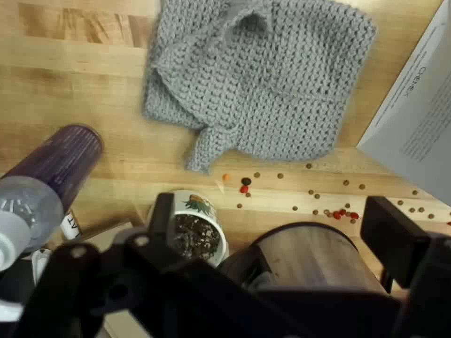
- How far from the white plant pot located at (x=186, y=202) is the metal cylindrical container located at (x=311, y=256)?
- 13.9 centimetres.
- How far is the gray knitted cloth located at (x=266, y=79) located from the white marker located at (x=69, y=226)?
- 24.9 centimetres.
